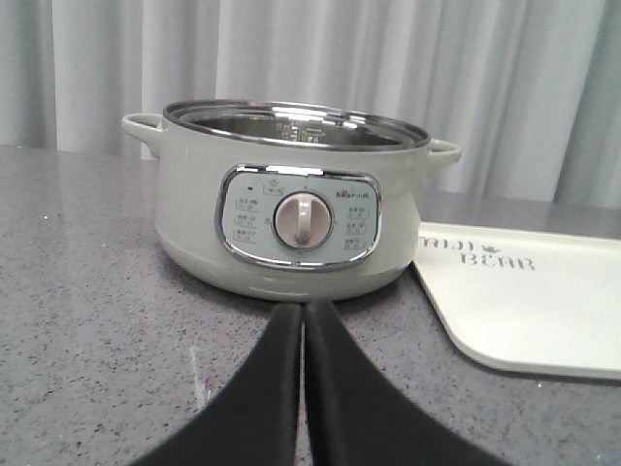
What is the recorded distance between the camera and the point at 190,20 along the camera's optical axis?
2.488 ft

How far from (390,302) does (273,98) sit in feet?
1.609

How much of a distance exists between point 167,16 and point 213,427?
0.766 m

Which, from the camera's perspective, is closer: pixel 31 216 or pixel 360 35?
pixel 31 216

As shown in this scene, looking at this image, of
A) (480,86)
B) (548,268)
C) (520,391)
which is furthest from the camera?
(480,86)

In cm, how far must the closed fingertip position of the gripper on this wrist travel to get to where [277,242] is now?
21.5

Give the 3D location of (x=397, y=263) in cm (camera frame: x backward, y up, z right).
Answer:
(-39.3, -4.1, 8.0)

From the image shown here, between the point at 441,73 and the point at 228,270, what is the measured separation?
0.562 metres

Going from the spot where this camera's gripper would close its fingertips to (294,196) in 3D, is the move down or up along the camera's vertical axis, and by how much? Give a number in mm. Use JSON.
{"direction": "up", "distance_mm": 41}

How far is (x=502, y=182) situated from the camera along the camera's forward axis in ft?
2.674

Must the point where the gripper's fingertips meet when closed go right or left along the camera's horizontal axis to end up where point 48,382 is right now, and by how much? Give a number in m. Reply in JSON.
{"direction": "left", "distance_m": 0.145}

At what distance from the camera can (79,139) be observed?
794mm

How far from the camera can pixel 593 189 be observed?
31.78 inches

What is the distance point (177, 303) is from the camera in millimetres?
374

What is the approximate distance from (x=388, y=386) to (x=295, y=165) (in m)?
0.255

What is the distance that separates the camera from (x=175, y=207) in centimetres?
37.6

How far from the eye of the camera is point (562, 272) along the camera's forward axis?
0.498 metres

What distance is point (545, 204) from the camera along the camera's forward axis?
77.6 cm

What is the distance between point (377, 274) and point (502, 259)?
0.205 m

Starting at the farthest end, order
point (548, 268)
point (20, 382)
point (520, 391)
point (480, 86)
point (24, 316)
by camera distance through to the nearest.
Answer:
point (480, 86) → point (548, 268) → point (24, 316) → point (520, 391) → point (20, 382)

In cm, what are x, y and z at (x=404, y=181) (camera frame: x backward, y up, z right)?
(-36.8, 2.4, 8.0)

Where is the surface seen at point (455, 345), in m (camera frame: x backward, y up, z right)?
(-0.358, -0.097, 0.115)

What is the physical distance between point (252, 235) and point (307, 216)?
4.2cm

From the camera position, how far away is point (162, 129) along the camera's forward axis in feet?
1.282

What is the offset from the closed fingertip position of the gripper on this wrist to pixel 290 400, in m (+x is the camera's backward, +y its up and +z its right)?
(0.044, 0.001, -0.002)

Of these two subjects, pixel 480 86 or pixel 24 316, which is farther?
pixel 480 86

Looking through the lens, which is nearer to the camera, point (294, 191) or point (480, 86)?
point (294, 191)
